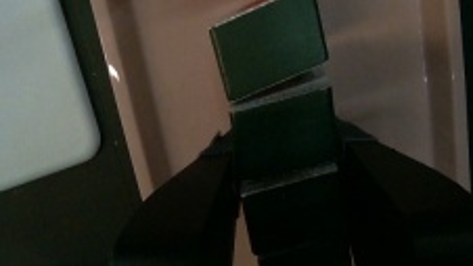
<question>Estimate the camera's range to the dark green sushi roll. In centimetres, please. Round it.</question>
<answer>10</answer>
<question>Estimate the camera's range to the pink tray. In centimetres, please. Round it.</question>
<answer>15</answer>
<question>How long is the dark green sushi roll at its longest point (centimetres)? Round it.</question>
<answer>3</answer>
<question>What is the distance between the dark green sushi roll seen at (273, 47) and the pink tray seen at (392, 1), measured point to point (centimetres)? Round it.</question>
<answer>7</answer>
